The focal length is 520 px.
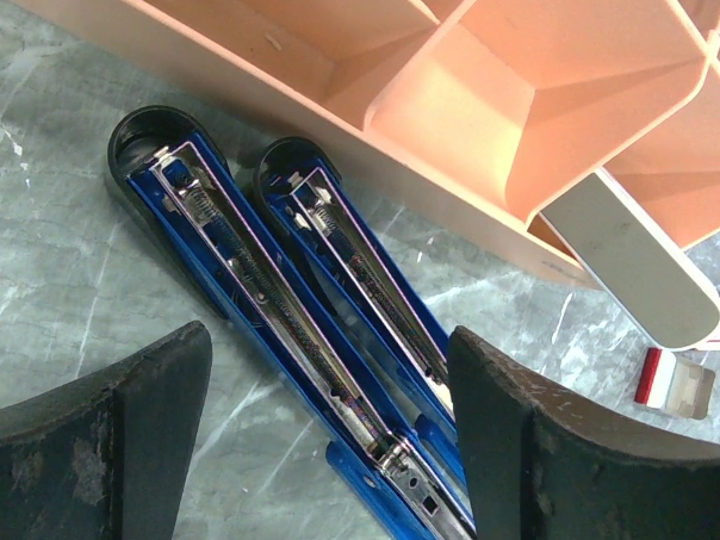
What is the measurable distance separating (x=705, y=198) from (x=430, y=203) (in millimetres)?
126

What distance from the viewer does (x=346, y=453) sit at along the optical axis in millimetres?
188

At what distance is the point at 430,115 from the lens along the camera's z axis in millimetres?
179

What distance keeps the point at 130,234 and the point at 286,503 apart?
0.385 ft

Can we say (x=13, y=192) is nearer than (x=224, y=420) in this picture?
Yes

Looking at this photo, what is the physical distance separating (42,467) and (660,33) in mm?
184

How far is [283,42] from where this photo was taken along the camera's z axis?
0.524 feet

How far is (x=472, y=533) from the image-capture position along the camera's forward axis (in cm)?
21.8

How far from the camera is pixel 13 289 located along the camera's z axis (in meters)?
0.138

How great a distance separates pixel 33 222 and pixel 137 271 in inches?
1.21

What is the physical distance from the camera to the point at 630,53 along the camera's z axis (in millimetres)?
165

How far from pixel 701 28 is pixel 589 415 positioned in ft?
0.463

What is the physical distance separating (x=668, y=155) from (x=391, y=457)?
173mm

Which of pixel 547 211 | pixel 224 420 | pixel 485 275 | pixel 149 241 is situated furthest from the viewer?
pixel 485 275

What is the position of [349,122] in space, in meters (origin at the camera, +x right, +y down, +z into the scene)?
(-0.003, -0.043, 0.150)

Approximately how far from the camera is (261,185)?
0.152 meters

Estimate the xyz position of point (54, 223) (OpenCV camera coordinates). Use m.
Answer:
(-0.086, -0.013, 0.141)

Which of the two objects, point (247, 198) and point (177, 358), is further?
point (247, 198)

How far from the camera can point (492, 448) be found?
10.3cm

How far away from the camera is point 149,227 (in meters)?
0.144

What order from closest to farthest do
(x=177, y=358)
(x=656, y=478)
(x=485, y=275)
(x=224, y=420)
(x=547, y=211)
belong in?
(x=656, y=478), (x=177, y=358), (x=224, y=420), (x=547, y=211), (x=485, y=275)

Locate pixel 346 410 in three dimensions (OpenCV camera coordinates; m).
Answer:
(-0.005, 0.050, 0.184)
